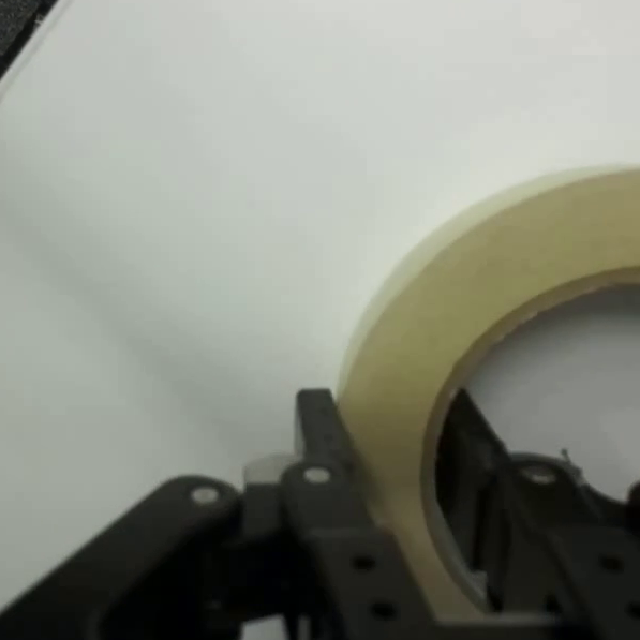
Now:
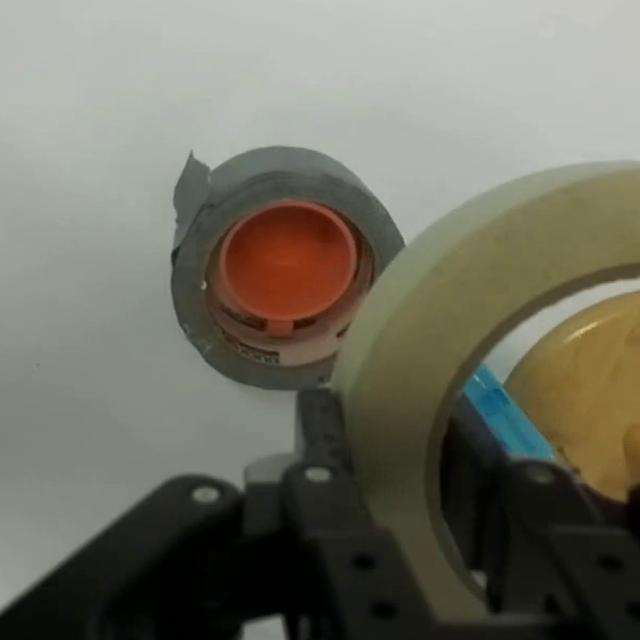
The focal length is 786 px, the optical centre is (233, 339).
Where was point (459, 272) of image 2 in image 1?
moved
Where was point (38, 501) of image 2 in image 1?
out of view
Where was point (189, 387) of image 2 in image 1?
out of view
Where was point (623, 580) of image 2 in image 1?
on the gripper
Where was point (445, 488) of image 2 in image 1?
on the gripper
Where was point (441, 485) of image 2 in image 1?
on the gripper
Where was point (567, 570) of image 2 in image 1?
on the gripper
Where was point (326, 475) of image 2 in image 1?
on the gripper
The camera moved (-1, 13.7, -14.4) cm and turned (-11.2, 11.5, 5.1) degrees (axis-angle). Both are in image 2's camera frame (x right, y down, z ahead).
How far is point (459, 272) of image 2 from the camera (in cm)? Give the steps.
Same point in image 1: it moved, so can't triangulate
Estimated depth ≈ 13.9 cm
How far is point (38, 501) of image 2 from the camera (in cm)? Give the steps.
Same point in image 1: out of view, so can't triangulate
Estimated depth ≈ 43.6 cm
